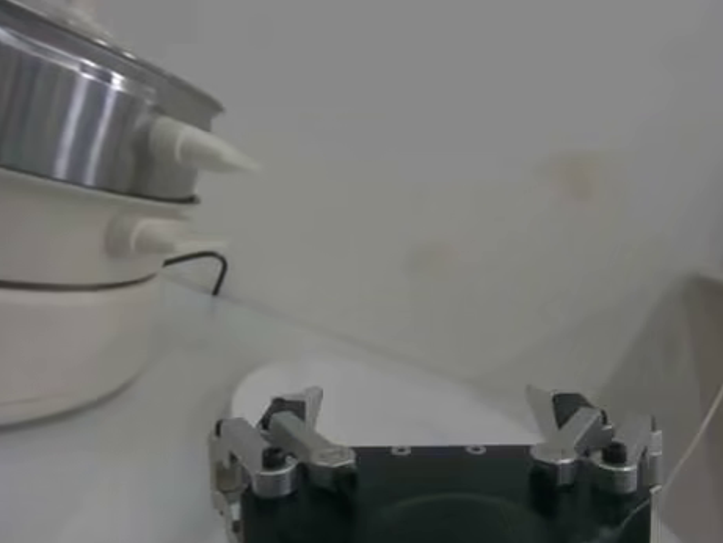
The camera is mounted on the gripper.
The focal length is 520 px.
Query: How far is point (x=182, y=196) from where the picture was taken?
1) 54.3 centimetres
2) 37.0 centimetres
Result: 2) 37.0 centimetres
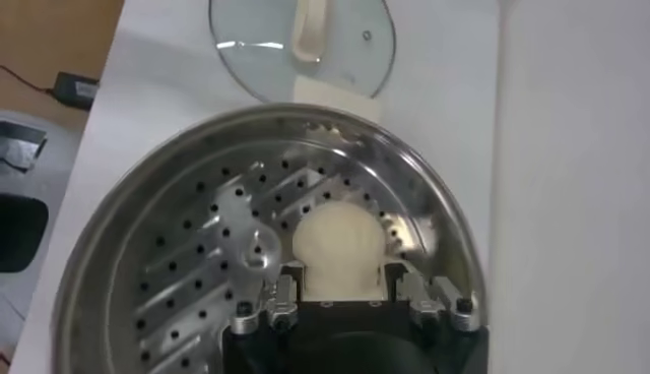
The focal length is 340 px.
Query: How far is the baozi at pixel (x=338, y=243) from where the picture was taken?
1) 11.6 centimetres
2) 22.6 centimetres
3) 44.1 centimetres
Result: 2) 22.6 centimetres
